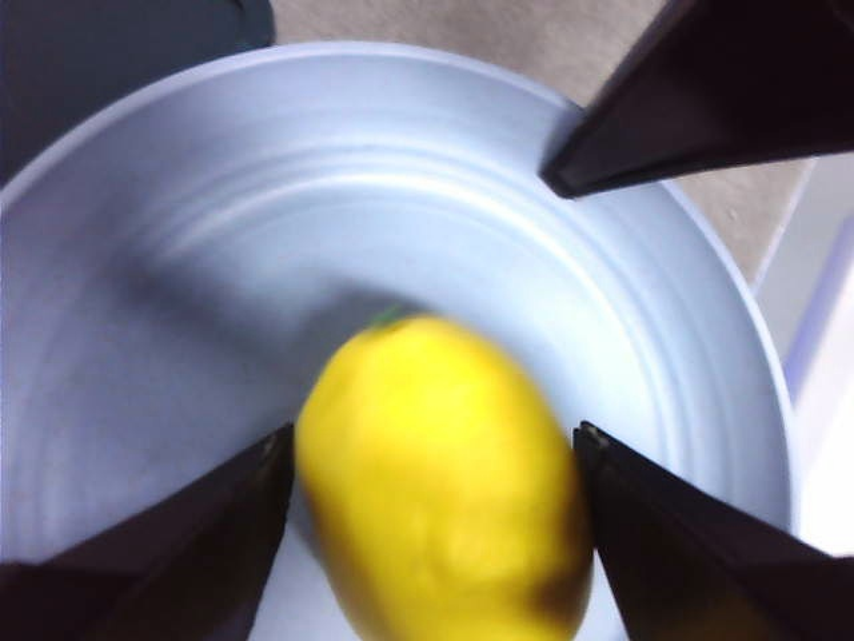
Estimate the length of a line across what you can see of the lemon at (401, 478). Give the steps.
Actual span ≈ 5.5 cm
Endpoints: (300, 478), (578, 478)
Span in pixels = 578 − 300 = 278 px
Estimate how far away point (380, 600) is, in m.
0.108
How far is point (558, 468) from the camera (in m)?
0.115
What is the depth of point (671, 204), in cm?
17.2
